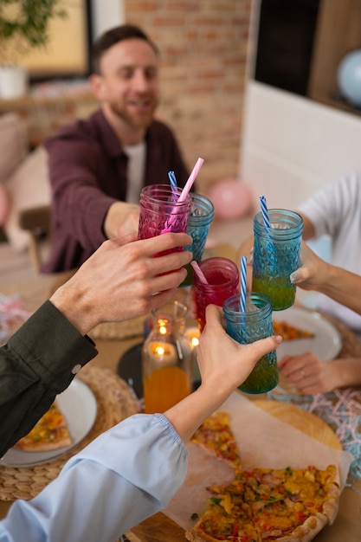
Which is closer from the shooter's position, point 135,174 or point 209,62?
point 135,174

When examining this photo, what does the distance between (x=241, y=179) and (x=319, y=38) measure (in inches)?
45.8

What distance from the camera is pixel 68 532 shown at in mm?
776

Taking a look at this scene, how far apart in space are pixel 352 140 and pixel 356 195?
1365mm

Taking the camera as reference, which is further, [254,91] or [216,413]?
[254,91]

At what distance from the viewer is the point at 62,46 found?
3592 millimetres

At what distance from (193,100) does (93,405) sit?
2.96m

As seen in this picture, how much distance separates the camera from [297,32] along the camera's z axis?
3.29 meters

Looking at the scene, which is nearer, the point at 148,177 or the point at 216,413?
the point at 216,413

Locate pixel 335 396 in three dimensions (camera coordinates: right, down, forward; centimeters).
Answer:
(37, 30, 129)

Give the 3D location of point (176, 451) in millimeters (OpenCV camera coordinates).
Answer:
(-7, 283, 848)

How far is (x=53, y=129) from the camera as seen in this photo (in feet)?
11.5

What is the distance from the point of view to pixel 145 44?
7.13ft

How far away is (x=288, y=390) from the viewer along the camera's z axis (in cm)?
131

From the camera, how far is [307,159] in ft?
10.7

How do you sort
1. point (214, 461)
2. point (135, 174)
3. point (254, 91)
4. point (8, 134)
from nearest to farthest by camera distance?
point (214, 461) < point (135, 174) < point (8, 134) < point (254, 91)

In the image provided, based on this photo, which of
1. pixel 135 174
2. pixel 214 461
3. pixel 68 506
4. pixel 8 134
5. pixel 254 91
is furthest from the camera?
pixel 254 91

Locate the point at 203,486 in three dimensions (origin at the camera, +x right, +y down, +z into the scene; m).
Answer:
(0.05, 0.42, 1.05)

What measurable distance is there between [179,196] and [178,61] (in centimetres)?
291

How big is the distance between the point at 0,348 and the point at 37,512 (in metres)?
0.29

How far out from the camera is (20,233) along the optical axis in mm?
2848

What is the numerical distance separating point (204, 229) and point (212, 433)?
44cm

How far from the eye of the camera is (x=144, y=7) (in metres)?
3.33
